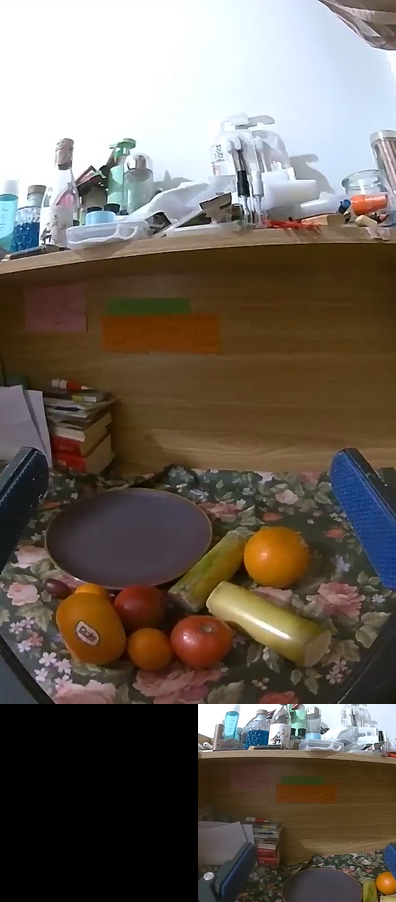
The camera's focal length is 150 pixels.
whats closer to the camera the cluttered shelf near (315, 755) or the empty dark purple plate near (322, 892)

The cluttered shelf

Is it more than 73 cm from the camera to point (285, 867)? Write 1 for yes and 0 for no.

0

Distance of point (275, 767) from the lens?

51.2 cm

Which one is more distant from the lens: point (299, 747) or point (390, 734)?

Point (390, 734)

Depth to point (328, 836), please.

54.8 cm

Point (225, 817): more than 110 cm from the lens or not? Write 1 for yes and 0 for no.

0

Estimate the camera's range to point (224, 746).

31.6 cm

